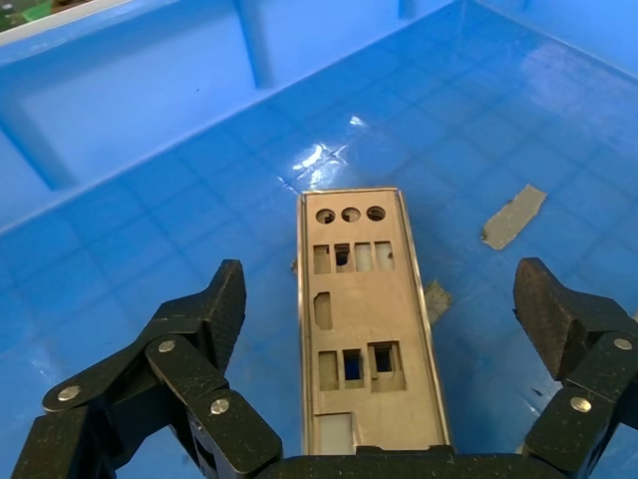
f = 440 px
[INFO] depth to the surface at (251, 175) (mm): 240
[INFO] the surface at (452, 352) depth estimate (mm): 175
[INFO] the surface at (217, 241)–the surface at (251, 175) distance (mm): 46
